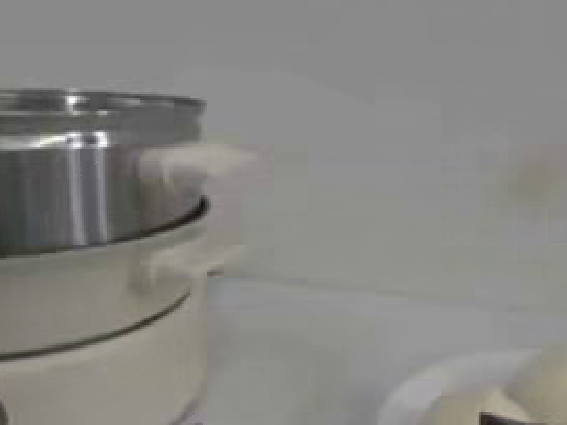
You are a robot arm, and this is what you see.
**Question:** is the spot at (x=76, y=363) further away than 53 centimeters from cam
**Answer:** no

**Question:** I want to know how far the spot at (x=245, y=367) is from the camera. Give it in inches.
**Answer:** 22.8 inches or so.

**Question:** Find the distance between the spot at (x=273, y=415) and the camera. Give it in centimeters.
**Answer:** That's 50.3 centimeters.

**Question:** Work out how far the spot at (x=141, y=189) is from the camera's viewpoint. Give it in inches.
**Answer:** Roughly 16.2 inches.

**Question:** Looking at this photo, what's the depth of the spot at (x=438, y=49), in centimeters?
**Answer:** The spot at (x=438, y=49) sits about 71.9 centimeters away.

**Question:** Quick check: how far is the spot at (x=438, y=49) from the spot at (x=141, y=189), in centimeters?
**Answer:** About 42.1 centimeters.

